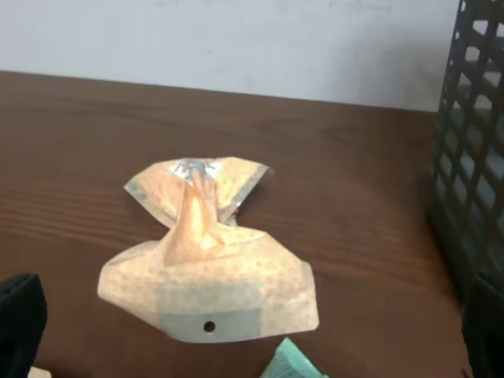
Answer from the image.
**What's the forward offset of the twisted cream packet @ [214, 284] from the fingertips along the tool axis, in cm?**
12.7 cm ahead.

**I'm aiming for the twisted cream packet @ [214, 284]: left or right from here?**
For the twisted cream packet @ [214, 284], it's left.

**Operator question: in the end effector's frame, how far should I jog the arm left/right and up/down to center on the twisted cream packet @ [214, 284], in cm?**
Go 1.3 cm left and 11.8 cm down.

